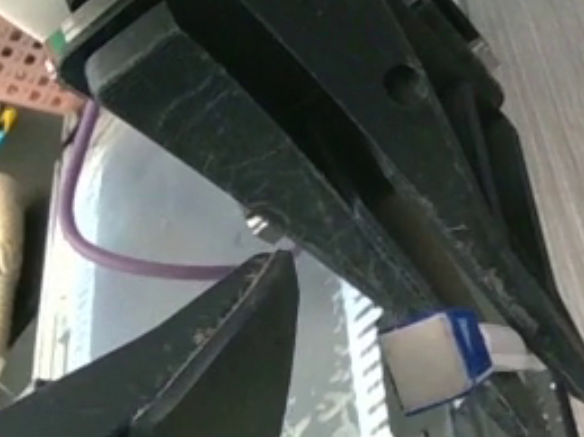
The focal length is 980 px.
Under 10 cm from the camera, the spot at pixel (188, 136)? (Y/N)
N
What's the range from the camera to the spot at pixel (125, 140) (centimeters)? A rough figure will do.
The camera is 94 cm from the spot at pixel (125, 140).
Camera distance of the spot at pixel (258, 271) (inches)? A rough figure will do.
5 in or so.
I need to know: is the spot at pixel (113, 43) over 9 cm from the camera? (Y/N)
Y
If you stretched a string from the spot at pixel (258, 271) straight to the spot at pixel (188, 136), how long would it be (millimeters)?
I'd say 68 mm.
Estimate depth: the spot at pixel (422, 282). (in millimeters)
It's about 206 mm away.
